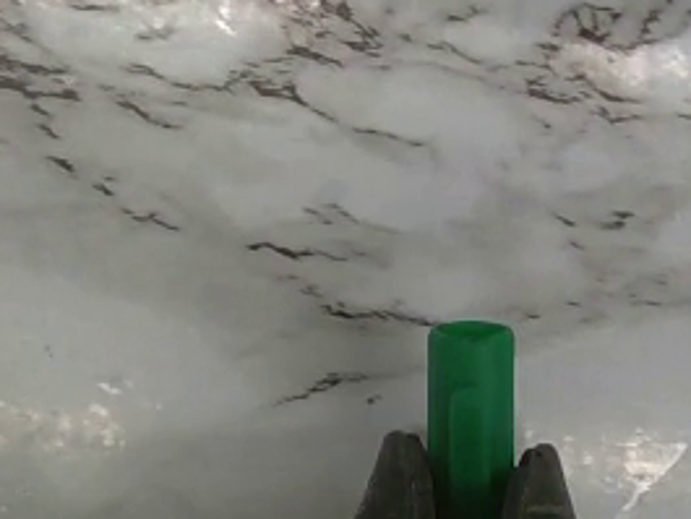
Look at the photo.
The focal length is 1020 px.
[INFO] camera depth of the point at (235, 481): 15.4 centimetres
[INFO] the point at (481, 87) distance from viewpoint: 14.9 centimetres
[INFO] distance from camera to the point at (342, 27): 14.8 centimetres
[INFO] est. distance the point at (481, 87) to the point at (238, 296): 4.6 centimetres
[INFO] camera depth of the point at (238, 296): 15.1 centimetres
[INFO] the point at (603, 285) depth value: 15.3 centimetres
